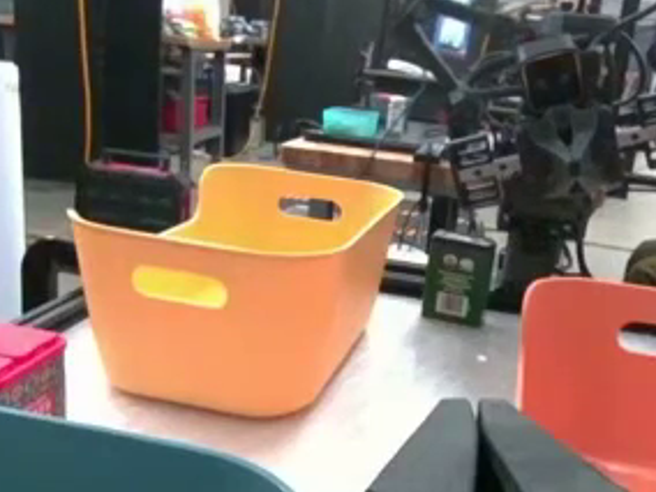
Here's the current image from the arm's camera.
How far away does the spot at pixel (77,243) sit from the point where this was shot, in centimeters? around 48.2 cm
In this picture, how far from the camera is the spot at pixel (606,423), in centimeters? around 45.0 cm
What's the distance from my viewpoint to the spot at pixel (331,315), in centimeters? around 48.4 cm
Estimate the true distance between the spot at pixel (331,315) and the spot at pixel (606,423). Report lengths in centimeters. around 18.8 cm
Compute the depth of the spot at pixel (91,389) in camera coordinates. Report lengths in centimeters. around 51.9 cm
Of the spot at pixel (292,42) and the spot at pixel (557,474), which one is farther from the camera? the spot at pixel (292,42)
